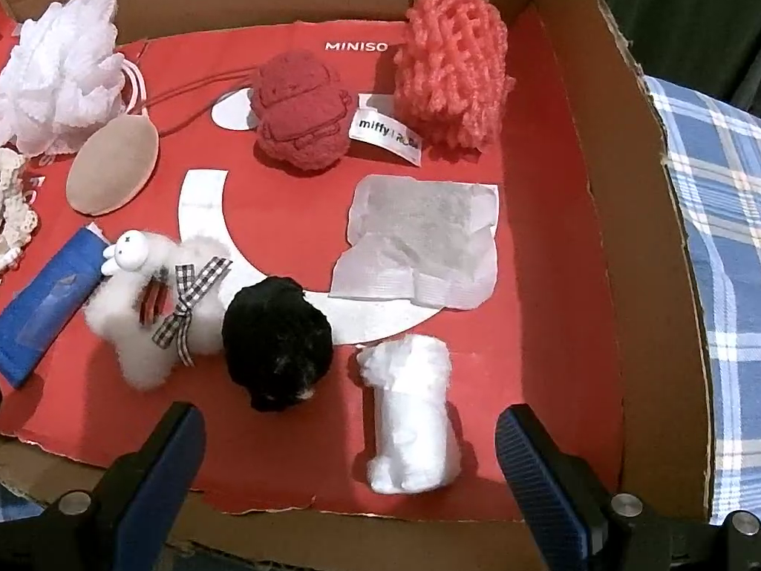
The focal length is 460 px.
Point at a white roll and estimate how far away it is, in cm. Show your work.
Position in the image: (415, 413)
Edges: (402, 337), (416, 493)
Apparent size = √((416 − 402)² + (493 − 337)²) = 157 px
Actual size ≈ 4.6 cm
Distance from the camera = focal length × actual size / apparent size = 460 × 4.6 / 157 = 13.5 cm
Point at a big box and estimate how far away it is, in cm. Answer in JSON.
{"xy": [597, 128], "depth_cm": 13.9}
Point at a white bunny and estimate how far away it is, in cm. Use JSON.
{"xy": [159, 298], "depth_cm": 16.0}
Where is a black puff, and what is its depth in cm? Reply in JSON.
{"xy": [278, 341], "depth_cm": 13.0}
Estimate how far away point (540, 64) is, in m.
0.19
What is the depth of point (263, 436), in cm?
14.8
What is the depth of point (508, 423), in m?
0.10
